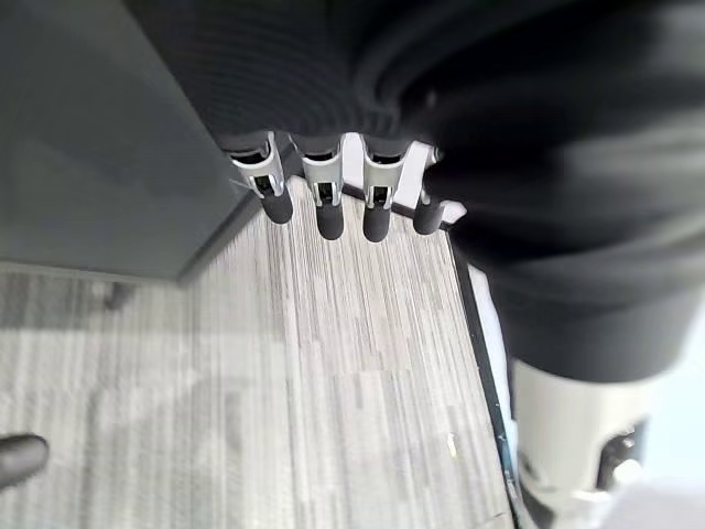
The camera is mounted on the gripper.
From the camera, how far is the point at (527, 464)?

100 millimeters.

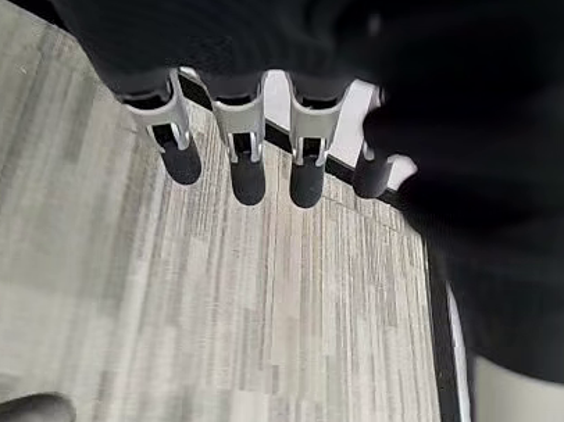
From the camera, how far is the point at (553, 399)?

75 millimeters.

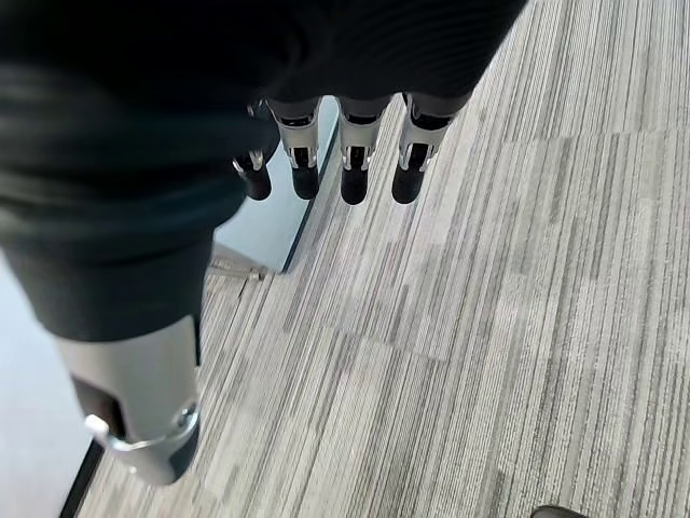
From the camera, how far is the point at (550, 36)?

713 millimeters.

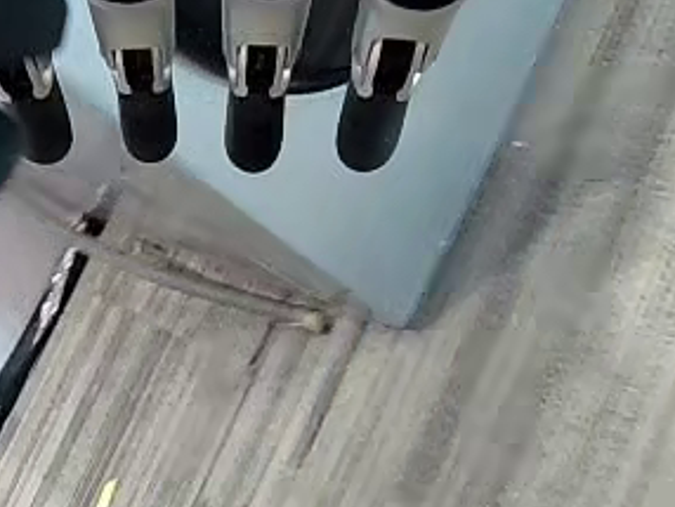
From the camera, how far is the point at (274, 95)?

168 millimeters.

